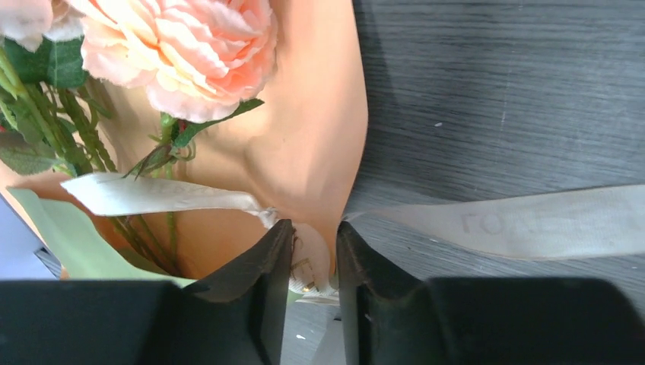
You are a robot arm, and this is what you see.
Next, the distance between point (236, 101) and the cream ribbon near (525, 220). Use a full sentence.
The Euclidean distance from point (236, 101) to the cream ribbon near (525, 220) measures 12.6 centimetres.
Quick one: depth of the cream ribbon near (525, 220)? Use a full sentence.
The camera's distance to the cream ribbon near (525, 220) comes out to 13.6 centimetres.
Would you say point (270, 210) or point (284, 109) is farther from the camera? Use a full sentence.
Given point (270, 210) and point (284, 109), the farther one from the lens is point (270, 210).
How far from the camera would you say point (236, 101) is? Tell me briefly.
The z-distance from the camera to point (236, 101) is 12.2 centimetres.
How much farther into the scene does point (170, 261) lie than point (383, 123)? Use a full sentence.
Seen from the camera, point (170, 261) lies further off than point (383, 123) by about 16.5 centimetres.
